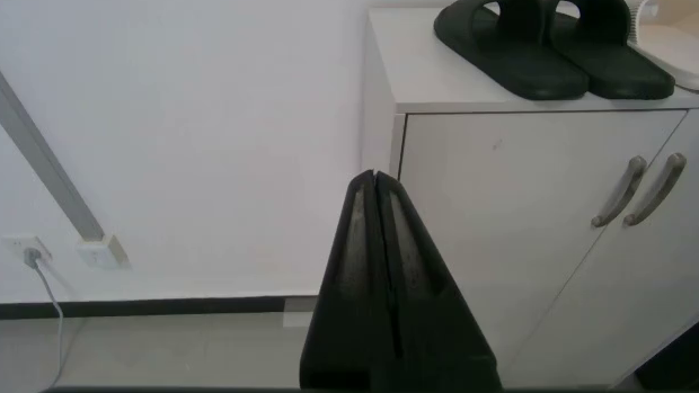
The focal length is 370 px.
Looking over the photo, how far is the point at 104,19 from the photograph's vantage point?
19.61 inches

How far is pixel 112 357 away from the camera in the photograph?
0.871 m

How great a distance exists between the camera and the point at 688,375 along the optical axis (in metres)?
0.725

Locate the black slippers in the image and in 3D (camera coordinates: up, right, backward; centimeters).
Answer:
(555, 43), at (14.5, 19.5, -35.1)

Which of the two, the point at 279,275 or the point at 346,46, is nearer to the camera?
the point at 346,46

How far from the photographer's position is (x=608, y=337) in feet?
1.987

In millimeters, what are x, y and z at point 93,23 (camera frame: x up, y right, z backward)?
(239, -354, -499)

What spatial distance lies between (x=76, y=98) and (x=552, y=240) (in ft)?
2.307

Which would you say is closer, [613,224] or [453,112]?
[453,112]

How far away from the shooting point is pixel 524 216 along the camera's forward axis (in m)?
0.384

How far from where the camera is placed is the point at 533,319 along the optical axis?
0.543 metres

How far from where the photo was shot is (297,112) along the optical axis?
60.0cm

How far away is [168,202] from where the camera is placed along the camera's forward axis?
0.708m

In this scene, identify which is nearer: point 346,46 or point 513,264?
point 513,264

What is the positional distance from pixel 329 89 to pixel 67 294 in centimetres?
83.9

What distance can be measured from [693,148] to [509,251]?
0.192 metres

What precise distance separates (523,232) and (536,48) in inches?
7.37

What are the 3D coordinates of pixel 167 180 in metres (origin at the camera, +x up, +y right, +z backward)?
(0.029, -0.339, -0.676)
